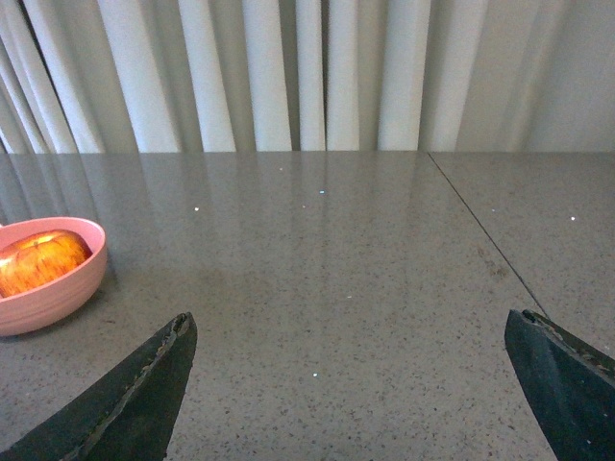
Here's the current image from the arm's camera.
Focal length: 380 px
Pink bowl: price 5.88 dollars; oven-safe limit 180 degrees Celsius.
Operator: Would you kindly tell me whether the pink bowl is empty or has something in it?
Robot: The pink bowl has a shiny orange and yellow object in it.
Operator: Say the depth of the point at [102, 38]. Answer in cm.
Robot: 62.4 centimeters
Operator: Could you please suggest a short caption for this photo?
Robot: A robot gripper's view of a tabletop
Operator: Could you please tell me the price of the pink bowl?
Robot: 5.88 dollars
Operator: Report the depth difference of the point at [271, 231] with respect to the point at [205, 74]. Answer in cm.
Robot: -17.8 centimeters
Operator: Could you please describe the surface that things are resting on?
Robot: It is a smooth grey-brown surface with small light specks.
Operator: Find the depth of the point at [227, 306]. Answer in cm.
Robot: 34.3 centimeters
